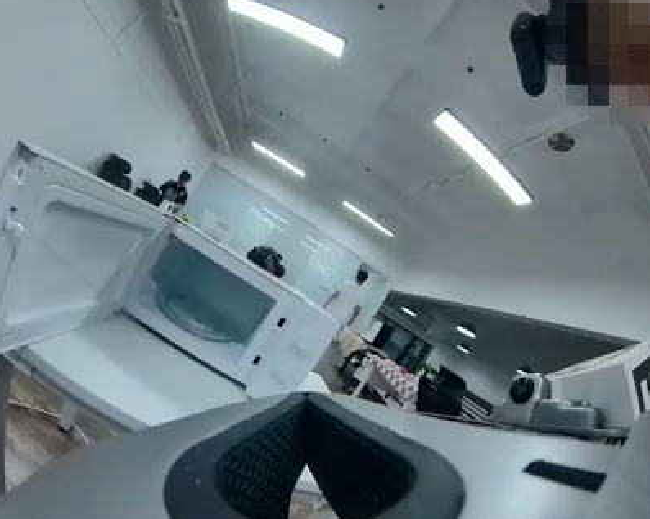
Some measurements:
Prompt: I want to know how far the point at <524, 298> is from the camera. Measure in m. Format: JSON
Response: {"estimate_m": 2.932}

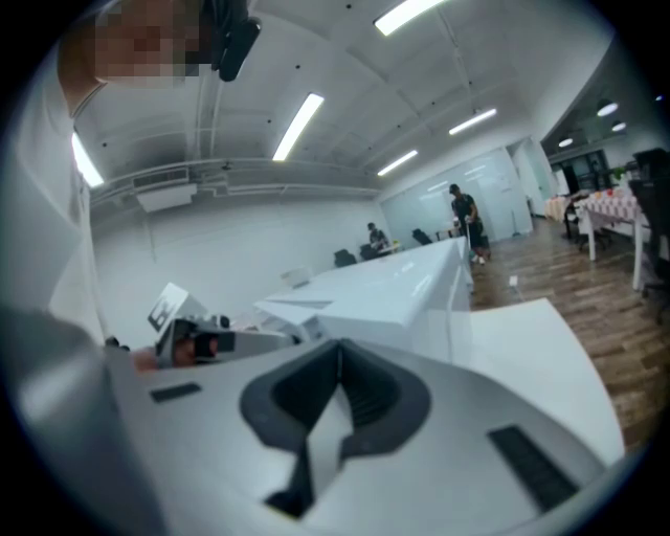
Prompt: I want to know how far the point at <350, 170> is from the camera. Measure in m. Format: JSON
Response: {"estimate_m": 4.454}

